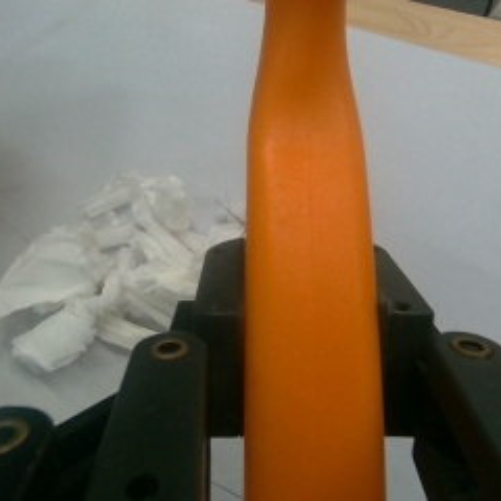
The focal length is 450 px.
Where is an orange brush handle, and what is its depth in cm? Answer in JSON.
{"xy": [312, 426], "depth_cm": 7.2}
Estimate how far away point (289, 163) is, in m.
0.088
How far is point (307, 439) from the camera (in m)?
0.071
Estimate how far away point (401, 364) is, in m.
0.079
